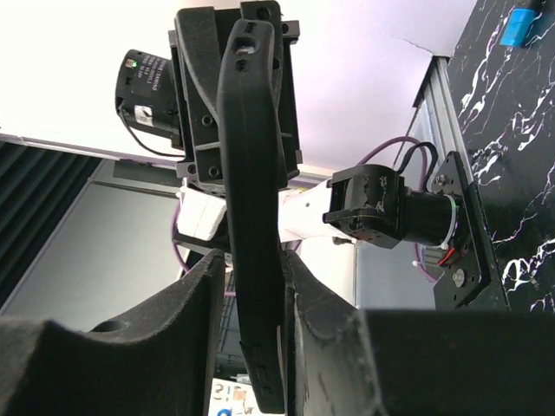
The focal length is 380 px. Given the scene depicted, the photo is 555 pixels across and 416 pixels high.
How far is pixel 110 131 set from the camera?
0.840m

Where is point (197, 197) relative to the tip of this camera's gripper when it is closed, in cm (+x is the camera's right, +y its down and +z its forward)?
(-8.6, -3.2, 30.5)

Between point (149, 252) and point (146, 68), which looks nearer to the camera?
point (146, 68)

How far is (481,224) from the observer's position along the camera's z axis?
1.310 feet

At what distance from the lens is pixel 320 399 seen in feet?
0.204

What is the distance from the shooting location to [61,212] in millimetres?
3140

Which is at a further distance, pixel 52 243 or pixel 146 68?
pixel 52 243

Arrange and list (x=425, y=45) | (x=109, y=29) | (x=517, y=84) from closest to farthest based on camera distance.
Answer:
1. (x=517, y=84)
2. (x=425, y=45)
3. (x=109, y=29)

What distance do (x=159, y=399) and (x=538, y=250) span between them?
12.76 inches

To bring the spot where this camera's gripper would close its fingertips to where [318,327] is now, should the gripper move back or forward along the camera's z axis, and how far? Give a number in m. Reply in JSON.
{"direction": "back", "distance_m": 0.077}

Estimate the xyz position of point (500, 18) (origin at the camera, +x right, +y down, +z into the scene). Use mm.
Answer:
(252, -214, 428)

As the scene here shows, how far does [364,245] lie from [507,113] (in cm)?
59.7

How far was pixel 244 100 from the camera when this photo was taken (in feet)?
0.328

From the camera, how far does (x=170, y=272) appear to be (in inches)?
115.75

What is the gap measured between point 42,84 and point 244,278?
2.808ft

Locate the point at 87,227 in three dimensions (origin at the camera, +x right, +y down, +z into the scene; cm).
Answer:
(-161.2, 16.5, 313.2)

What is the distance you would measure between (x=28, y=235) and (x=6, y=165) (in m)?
0.600

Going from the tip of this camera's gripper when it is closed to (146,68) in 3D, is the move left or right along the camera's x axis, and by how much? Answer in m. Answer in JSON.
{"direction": "left", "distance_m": 0.089}

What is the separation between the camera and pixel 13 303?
2658 millimetres

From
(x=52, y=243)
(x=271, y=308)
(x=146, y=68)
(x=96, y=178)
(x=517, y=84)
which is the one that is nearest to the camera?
(x=271, y=308)

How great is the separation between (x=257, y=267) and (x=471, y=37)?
52.8 centimetres

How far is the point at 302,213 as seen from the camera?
1.570 ft

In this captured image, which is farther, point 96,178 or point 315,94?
point 96,178

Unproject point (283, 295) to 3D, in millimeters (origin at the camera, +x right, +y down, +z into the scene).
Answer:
(2, 28, 119)

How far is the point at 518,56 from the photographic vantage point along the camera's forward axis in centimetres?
37.8

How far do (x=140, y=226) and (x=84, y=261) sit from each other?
513mm

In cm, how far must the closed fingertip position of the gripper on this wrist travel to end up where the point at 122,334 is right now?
8.8
